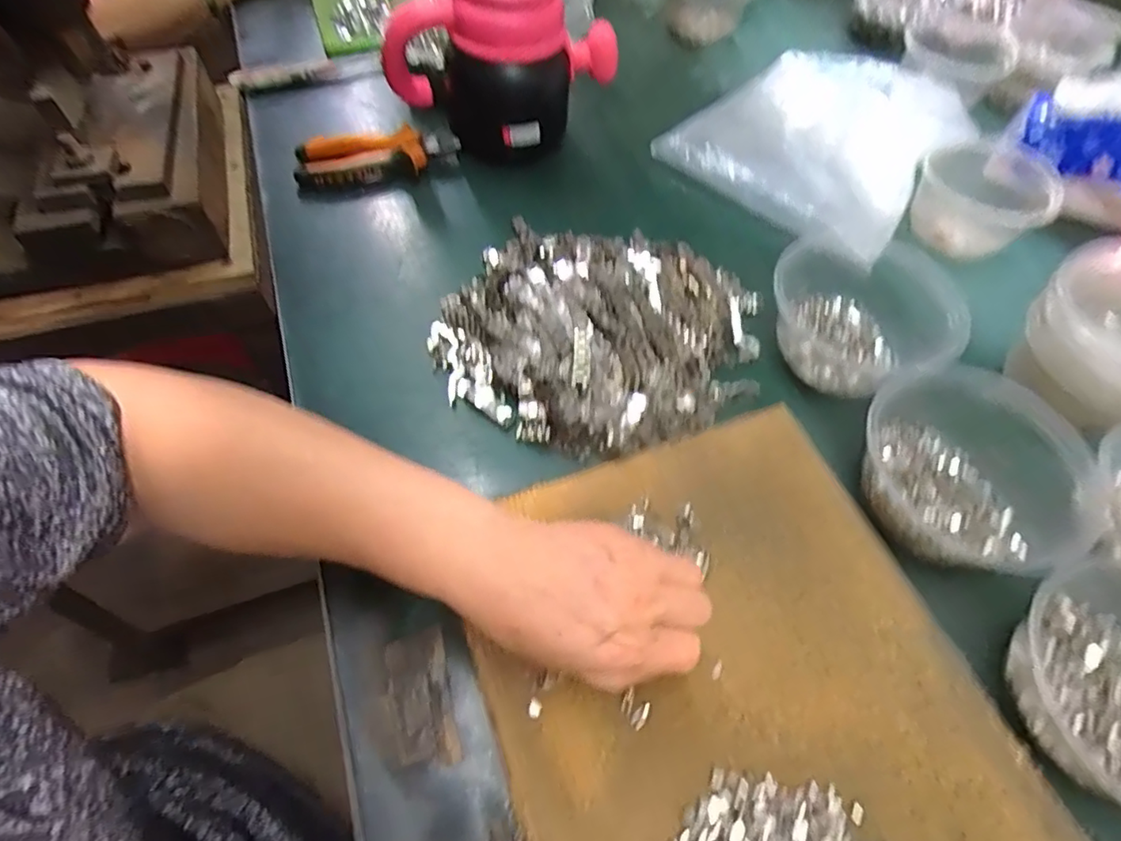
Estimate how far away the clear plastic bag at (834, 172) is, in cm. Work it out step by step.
Edge pixels: (652, 139), (874, 263)
Real size ≈ 26.2 cm
Apparent size = sqrt((874 - 652)^2 + (263 - 139)^2) = 254 px
Focal length ≈ 600 px
Distance = focal length * real size / apparent size = 600 * 26.2 / 254 = 61.9 cm
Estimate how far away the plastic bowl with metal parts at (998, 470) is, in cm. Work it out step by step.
Edge pixels: (861, 480), (1104, 480)
Real size ≈ 15.9 cm
Apparent size = 1104 - 861 = 243 px
Distance = focal length * real size / apparent size = 600 * 15.9 / 243 = 39.3 cm
